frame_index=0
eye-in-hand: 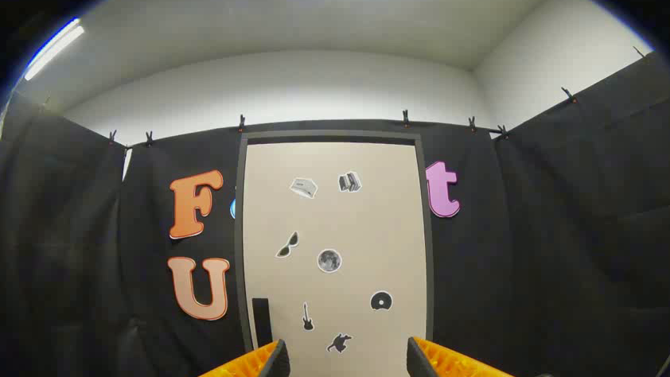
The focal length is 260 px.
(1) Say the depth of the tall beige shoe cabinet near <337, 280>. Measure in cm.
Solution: 41.8 centimeters
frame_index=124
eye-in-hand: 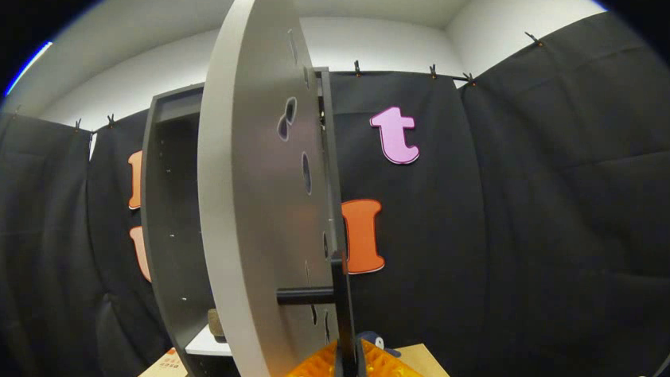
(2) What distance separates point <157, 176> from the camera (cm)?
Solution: 43.2 centimeters
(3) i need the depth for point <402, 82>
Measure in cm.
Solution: 102.8 centimeters
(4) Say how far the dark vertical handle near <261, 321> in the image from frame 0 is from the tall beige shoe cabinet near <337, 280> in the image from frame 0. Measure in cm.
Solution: 15.7 centimeters
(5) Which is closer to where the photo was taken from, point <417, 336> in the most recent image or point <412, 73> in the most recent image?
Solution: Point <417, 336> in the most recent image
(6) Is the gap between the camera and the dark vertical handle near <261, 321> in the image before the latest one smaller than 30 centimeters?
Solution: No
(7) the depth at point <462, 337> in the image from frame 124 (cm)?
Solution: 82.7 centimeters
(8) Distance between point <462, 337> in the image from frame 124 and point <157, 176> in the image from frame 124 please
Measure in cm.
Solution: 122.9 centimeters
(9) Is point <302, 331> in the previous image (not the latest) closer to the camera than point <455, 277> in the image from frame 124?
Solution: Yes
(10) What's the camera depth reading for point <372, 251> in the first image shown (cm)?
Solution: 43.7 centimeters
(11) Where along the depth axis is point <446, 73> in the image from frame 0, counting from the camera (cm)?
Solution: 174.7 centimeters
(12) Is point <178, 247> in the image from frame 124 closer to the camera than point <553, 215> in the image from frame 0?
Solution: Yes
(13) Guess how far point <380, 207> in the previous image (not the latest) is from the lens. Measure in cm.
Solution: 46.3 centimeters
